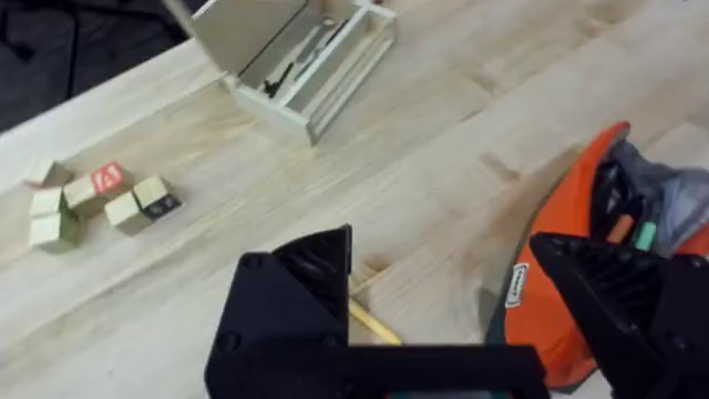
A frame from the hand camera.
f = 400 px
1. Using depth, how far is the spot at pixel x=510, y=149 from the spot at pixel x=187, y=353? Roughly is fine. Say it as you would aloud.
Thirty-eight centimetres.
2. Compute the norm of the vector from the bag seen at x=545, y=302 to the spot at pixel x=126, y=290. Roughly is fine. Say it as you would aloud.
Thirty-nine centimetres.
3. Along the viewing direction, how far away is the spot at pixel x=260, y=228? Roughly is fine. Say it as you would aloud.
Forty-two centimetres.
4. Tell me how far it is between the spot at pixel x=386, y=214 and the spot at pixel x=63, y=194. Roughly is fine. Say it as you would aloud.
Thirty-four centimetres.
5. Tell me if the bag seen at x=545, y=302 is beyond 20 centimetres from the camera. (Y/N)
Y.
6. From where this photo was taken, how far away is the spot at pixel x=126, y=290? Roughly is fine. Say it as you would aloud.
Forty-one centimetres.
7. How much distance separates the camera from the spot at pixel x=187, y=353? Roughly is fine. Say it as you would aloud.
Thirty-eight centimetres.
